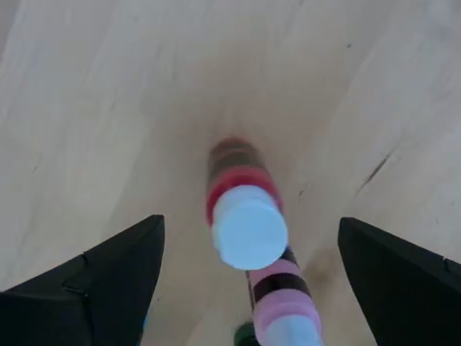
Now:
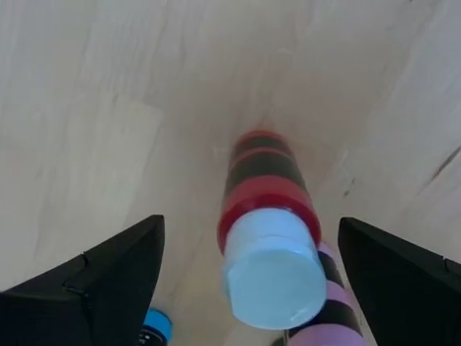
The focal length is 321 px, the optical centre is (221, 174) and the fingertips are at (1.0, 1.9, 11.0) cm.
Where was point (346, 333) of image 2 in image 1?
[301, 295]
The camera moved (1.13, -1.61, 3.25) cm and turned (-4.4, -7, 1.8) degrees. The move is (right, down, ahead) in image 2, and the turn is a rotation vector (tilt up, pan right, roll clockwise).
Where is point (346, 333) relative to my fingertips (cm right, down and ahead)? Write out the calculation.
Same point in image 1: (301, 295)
Lens distortion: small
Corrected for the turn = (301, 295) rotated by (4.4, 7, -1.8) degrees = (345, 268)
Disparity in y = 268 - 333 = -65 px
Pixels from centre = 268 - 174 = 94 px
Depth = (focal length × move down - pixels from centre × move ahead) / disparity = (321 × (-1.61) - 94 × 3.25) / (-65) = (-516.81 - 305.5) / (-65) = -822.31 / (-65) = 12.7 cm
Right of the camera = (x - centre x) × depth / focal length = (346 - 221) × 12.7 / 321 = 4.9 cm
Down from the camera = (y - centre y) × depth / focal length = (333 - 174) × 12.7 / 321 = 6.3 cm
Offset = (right, down, depth) - fingertips = (4.9, 6.3, 12.7) - (1.0, 1.9, 11.0) = (3.9, 4.4, 1.7) cm
Is that point where the fingertips would close? no
